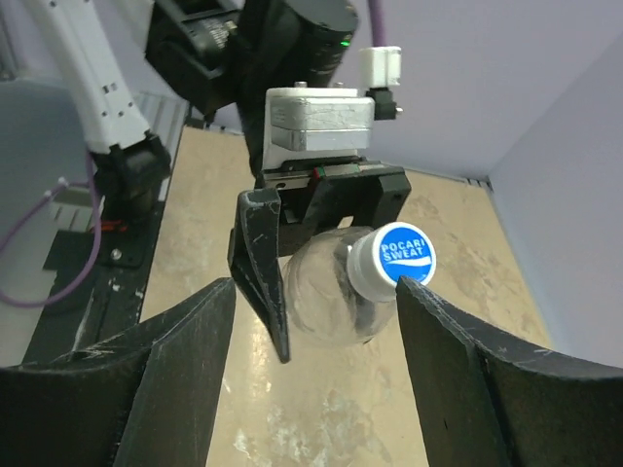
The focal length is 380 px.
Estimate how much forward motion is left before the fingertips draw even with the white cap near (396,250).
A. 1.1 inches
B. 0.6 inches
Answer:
B
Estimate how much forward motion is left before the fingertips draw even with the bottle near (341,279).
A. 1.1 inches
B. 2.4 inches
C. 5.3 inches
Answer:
A
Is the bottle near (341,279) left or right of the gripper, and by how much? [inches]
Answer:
0.5 inches right.
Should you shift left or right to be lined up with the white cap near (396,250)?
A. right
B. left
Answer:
A
